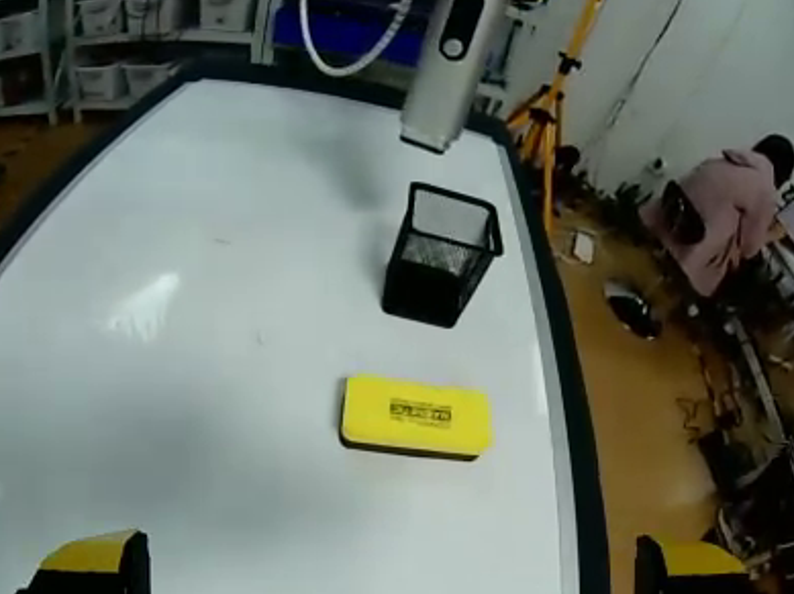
Operator: From this vantage point, how far off is the yellow rectangular eraser at (388, 415)? Tell me briefly.
Robot: Around 29.8 centimetres.
Operator: 8 centimetres of clearance, enough for the yellow rectangular eraser at (388, 415)? (Y/N)
Robot: Y
Operator: From the image, estimate how long the yellow rectangular eraser at (388, 415) really is. Tell me briefly.
Robot: Probably 10.7 centimetres.
